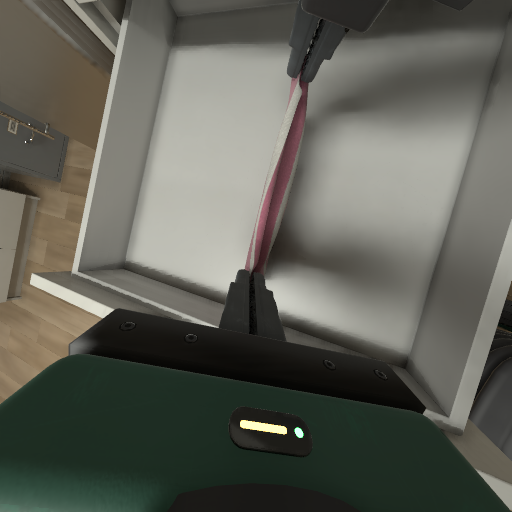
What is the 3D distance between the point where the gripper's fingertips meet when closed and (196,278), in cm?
16.7

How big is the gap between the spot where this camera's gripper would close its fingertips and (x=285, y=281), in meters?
0.109

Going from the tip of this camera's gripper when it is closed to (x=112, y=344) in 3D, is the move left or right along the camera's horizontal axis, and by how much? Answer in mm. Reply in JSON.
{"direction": "left", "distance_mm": 34}

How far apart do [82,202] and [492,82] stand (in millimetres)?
1827

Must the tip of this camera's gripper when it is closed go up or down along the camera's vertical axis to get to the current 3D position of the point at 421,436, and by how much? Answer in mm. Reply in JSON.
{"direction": "down", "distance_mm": 22}

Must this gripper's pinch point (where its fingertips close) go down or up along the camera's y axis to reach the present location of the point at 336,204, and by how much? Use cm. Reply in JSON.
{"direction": "up", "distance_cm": 10.0}

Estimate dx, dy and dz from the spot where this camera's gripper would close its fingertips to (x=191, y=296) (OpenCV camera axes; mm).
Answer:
(-100, 41, 121)

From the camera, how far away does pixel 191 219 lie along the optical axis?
324 mm

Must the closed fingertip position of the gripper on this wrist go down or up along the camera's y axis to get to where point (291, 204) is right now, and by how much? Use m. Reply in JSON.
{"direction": "up", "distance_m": 0.104}

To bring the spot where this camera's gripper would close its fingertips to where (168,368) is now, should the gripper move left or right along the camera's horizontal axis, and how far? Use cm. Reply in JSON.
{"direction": "left", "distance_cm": 1.7}

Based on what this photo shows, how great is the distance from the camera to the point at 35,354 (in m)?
1.373

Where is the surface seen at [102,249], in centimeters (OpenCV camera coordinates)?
(-26.6, -1.1, 31.8)

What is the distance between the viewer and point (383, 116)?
0.248 metres

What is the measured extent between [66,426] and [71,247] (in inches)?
70.38

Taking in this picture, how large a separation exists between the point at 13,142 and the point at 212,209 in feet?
5.565

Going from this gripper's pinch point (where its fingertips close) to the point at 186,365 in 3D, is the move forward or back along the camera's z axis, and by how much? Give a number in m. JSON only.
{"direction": "back", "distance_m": 0.131}

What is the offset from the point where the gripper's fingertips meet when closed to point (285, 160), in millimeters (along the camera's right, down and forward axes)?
(39, -127, 10)

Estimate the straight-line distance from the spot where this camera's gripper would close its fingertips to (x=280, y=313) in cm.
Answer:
12.2

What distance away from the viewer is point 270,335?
0.299ft

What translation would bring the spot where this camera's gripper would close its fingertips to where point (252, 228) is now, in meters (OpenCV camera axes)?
(0.002, -0.070, 0.110)
